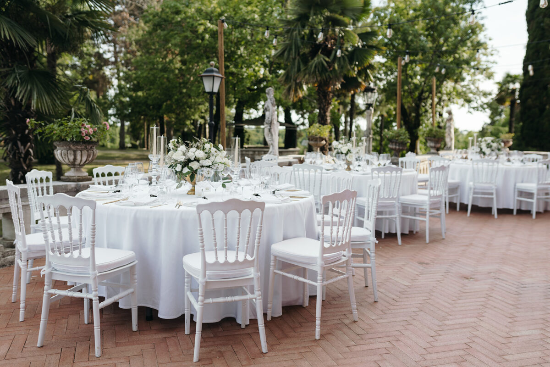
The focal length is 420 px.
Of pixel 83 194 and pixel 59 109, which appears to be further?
pixel 59 109

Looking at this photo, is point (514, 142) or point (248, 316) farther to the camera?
point (514, 142)

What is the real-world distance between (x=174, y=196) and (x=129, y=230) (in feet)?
2.15

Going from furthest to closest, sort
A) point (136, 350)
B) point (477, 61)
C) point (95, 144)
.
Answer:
point (477, 61) → point (95, 144) → point (136, 350)

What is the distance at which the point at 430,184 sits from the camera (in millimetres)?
6246

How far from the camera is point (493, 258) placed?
17.7 ft

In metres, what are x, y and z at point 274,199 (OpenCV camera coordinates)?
(0.00, 0.14, 3.69)

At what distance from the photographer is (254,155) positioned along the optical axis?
681 inches

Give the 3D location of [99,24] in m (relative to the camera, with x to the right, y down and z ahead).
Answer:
(-2.86, -2.59, 6.85)

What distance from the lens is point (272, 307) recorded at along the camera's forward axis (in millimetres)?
3557

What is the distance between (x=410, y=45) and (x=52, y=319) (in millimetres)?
19367

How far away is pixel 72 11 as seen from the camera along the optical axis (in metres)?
6.91

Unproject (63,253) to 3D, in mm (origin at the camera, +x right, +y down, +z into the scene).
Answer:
(-1461, 482, 2898)

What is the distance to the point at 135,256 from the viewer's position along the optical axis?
3.29 metres

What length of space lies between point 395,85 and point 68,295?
20.2 metres

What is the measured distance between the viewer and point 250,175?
4.38 metres

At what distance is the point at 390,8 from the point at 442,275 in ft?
60.7

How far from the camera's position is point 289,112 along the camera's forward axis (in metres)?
22.1

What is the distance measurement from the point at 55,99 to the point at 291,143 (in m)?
16.0

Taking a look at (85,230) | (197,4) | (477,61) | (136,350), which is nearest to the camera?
(136,350)

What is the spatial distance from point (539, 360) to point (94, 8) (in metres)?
7.61

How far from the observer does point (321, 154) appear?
8805 mm

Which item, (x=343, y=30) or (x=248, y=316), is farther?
(x=343, y=30)
